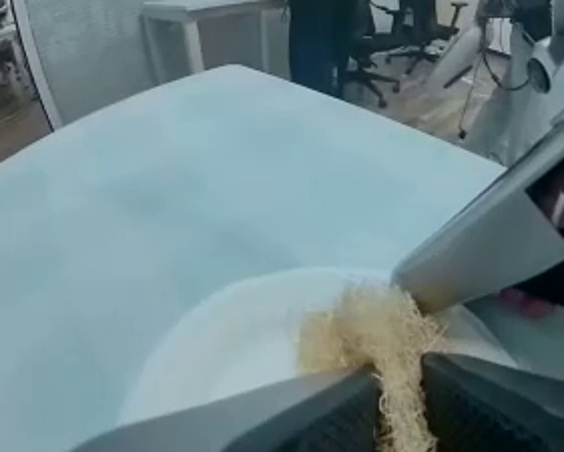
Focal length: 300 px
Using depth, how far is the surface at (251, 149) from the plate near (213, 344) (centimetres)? Close to 15.5 centimetres.
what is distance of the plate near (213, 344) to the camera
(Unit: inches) Somewhere near 5.3 inches.
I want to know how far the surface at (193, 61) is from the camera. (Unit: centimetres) Maybe 127.4 centimetres.
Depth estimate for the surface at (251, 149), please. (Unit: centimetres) Close to 24.3 centimetres.
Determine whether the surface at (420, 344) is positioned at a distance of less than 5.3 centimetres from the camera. No
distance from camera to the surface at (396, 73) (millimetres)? 2325 millimetres from the camera.
